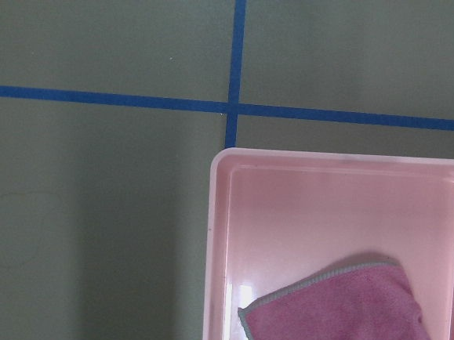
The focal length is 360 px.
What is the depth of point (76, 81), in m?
0.33
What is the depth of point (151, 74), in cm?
33.5
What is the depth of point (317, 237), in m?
0.34
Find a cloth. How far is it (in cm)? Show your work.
Location: (347, 321)
Edge pixels: (241, 319), (420, 319)
Apparent size = 420 − 241 = 179 px
Real size ≈ 16.1 cm
Depth = focal length × real size ÷ apparent size = 360 × 16.1 ÷ 179 = 32.4 cm
